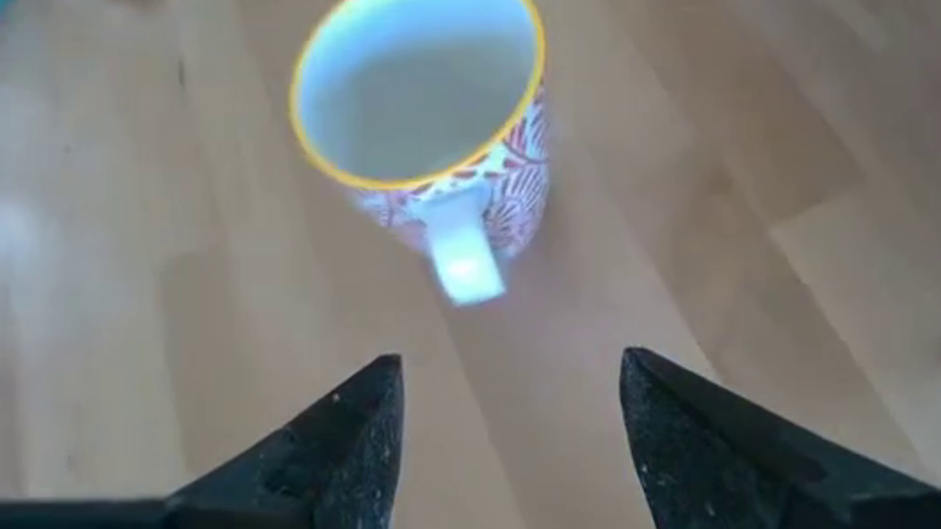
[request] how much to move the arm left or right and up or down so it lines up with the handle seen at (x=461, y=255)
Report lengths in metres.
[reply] 0.007 m left, 0.005 m up
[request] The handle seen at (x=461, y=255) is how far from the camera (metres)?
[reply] 0.170 m
